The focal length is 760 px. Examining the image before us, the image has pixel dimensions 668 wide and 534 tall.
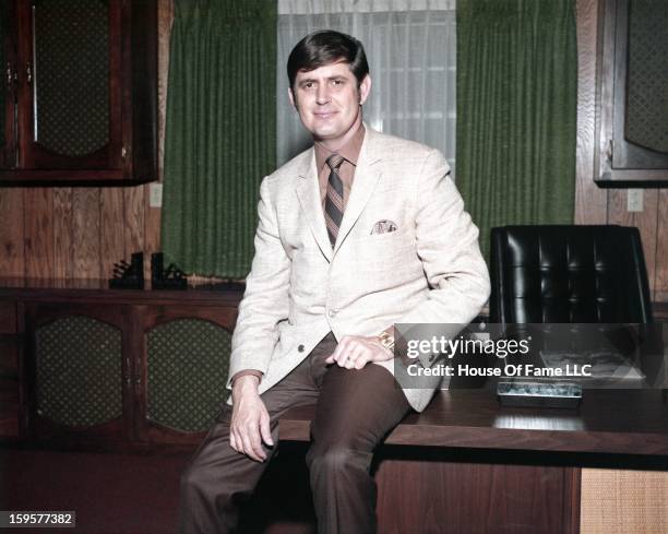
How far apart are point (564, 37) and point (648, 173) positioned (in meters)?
0.73

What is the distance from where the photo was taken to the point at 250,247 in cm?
352

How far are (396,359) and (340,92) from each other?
684mm

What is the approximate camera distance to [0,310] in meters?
3.30

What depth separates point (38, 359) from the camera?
10.9ft

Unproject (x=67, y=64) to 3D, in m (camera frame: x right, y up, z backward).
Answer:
(-1.17, 0.89, -3.33)

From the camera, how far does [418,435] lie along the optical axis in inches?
60.2

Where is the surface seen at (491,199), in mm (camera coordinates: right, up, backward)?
(698, 299, -3348)

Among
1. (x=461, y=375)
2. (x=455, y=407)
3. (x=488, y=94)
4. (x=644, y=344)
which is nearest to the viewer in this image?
(x=455, y=407)

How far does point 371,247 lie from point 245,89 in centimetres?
186

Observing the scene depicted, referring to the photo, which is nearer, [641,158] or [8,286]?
[641,158]

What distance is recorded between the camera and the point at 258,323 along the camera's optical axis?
1954 mm

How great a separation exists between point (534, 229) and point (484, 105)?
3.15ft

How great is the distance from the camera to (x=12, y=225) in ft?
12.5

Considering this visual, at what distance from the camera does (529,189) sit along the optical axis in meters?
3.31

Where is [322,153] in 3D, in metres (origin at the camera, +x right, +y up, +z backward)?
(-0.03, 0.30, -2.00)

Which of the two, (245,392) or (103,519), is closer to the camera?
(245,392)

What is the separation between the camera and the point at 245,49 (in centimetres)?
345

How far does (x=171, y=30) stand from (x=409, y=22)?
3.58ft

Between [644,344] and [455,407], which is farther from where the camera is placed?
[644,344]

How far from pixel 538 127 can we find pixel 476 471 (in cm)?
190

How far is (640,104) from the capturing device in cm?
289

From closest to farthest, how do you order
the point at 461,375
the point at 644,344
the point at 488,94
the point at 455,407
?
1. the point at 455,407
2. the point at 461,375
3. the point at 644,344
4. the point at 488,94
